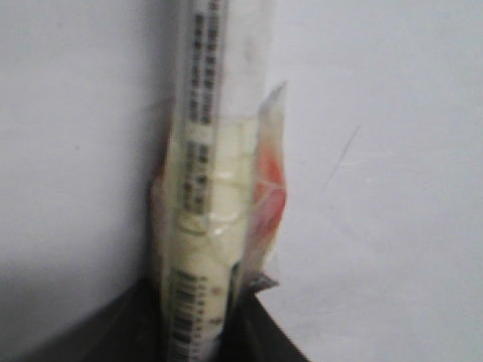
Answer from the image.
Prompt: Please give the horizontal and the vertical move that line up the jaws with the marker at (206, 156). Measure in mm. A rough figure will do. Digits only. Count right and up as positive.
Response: [+3, +46]

